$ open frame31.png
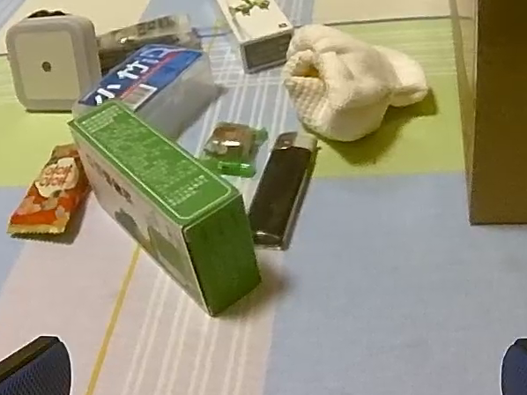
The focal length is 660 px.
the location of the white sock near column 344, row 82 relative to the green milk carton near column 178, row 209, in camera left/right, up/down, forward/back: 7.4 cm to the right, 6.3 cm up and 7.6 cm forward
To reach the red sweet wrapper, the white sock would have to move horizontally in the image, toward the left.
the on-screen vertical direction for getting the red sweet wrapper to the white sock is up
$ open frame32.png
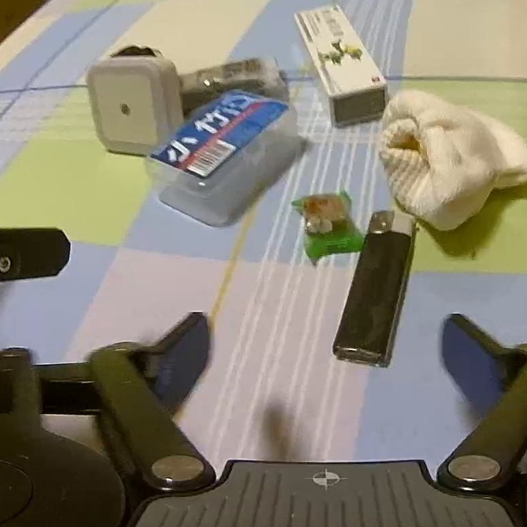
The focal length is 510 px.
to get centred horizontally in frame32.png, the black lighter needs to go left.
